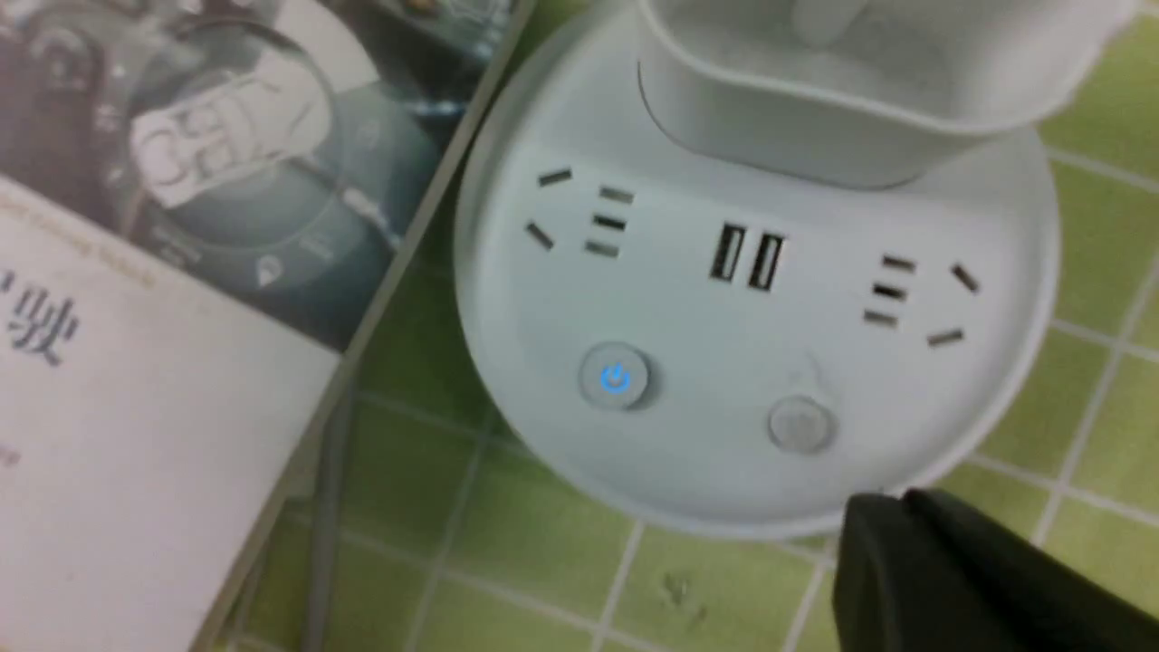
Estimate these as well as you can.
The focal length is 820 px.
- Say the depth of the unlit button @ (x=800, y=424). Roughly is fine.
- 0.19 meters
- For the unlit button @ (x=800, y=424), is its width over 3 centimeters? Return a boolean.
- false
